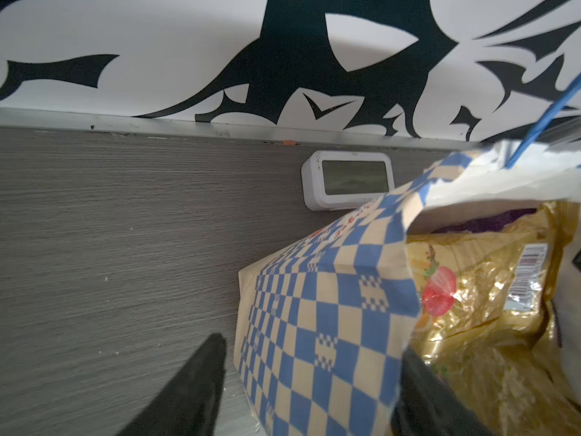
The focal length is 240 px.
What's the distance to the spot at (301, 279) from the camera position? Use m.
0.115 meters
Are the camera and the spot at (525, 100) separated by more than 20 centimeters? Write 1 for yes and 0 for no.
1
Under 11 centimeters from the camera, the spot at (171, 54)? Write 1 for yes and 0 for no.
0
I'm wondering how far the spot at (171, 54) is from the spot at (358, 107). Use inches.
10.6 inches
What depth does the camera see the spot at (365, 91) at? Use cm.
35.1 centimeters
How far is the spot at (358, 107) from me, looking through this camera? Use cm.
38.4 centimeters
